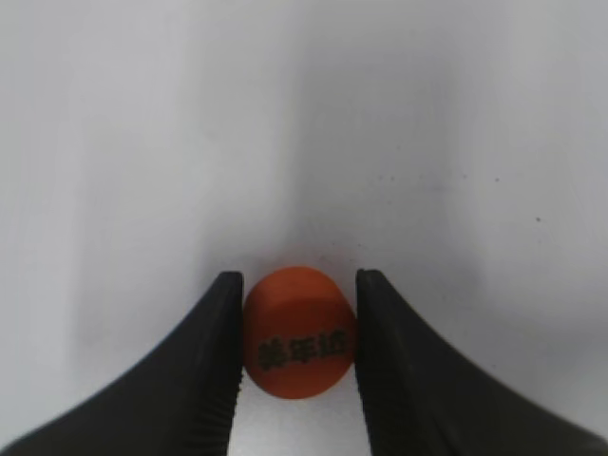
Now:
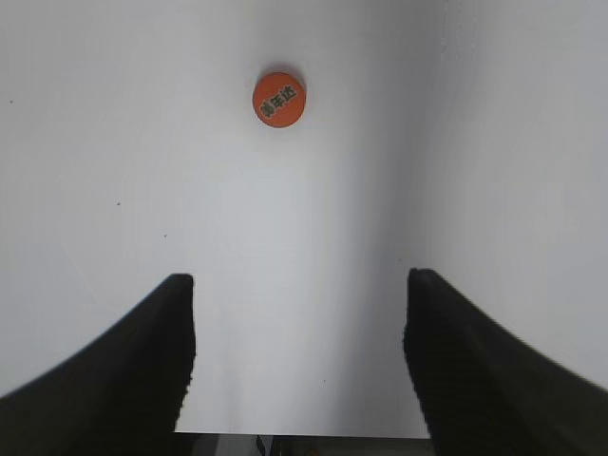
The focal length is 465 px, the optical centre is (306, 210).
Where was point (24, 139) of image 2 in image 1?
out of view
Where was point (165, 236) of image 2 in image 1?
out of view
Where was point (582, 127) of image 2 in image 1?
out of view
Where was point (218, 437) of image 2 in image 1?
out of view
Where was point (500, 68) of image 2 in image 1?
out of view
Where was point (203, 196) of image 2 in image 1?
out of view
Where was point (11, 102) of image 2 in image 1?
out of view
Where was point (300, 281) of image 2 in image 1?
out of view
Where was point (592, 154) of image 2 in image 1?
out of view
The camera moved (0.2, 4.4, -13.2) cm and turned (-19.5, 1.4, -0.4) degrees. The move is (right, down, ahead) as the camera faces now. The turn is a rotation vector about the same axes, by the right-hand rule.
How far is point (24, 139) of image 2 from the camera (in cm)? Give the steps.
Match in image 1: out of view, so can't triangulate
Depth by eye ~ 27.0 cm
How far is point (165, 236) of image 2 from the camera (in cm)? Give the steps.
Match in image 1: out of view, so can't triangulate
Depth by eye ~ 28.9 cm
